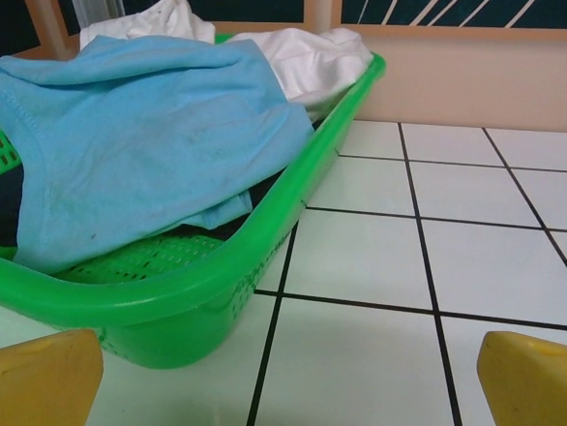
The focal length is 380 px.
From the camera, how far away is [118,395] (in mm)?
196

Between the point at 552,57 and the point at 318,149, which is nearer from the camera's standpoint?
the point at 318,149

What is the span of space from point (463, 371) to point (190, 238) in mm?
196

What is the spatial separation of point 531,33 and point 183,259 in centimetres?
42.0

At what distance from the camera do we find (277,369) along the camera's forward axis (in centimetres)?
20.9

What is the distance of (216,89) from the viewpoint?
29.2 centimetres

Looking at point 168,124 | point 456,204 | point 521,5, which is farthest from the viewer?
point 521,5

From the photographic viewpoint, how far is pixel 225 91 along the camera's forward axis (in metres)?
0.292

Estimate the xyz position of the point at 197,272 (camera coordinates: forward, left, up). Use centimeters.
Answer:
(13.2, 3.0, -2.1)

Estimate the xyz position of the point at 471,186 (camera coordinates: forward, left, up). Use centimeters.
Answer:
(35.5, -17.6, 2.5)

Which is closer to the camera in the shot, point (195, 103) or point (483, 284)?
point (483, 284)

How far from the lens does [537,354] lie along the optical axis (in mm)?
77

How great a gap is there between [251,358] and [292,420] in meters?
0.041

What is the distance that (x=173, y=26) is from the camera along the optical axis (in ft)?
1.137

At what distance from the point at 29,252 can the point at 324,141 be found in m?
0.200

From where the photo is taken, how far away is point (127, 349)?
182mm

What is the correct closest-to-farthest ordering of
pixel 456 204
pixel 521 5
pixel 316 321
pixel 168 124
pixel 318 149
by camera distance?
pixel 318 149, pixel 316 321, pixel 168 124, pixel 456 204, pixel 521 5

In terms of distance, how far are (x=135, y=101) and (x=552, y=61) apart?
0.428m

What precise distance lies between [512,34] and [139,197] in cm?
41.1

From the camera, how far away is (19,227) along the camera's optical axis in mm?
253

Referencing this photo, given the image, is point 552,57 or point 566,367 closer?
point 566,367

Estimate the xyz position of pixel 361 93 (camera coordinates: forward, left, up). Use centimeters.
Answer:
(28.8, -5.9, 9.0)

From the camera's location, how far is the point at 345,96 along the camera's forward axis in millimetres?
274
